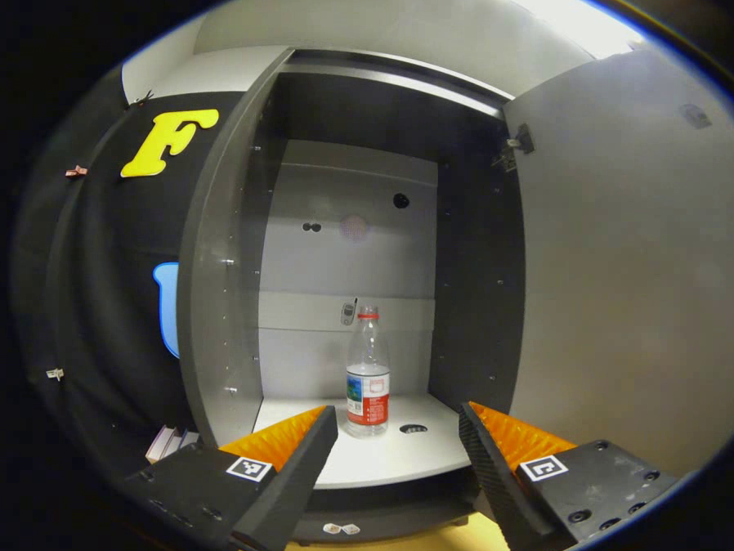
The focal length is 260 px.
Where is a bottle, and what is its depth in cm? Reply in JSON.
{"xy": [368, 351], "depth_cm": 34.2}
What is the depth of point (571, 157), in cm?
21.6
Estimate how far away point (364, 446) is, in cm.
31.0
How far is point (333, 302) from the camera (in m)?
0.48
